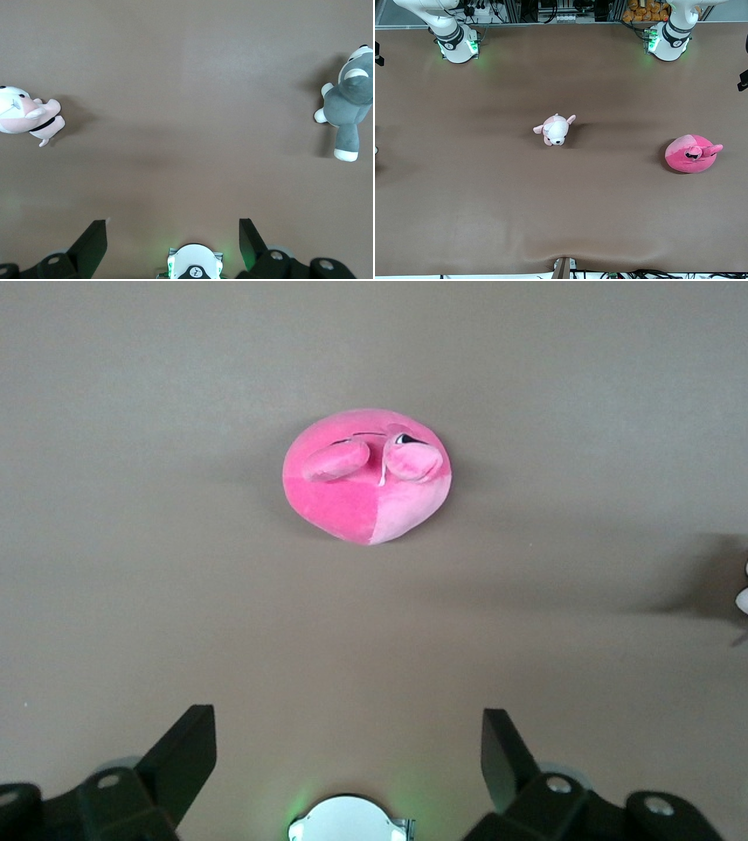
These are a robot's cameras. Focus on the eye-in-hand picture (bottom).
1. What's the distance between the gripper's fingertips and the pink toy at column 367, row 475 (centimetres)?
30.6cm
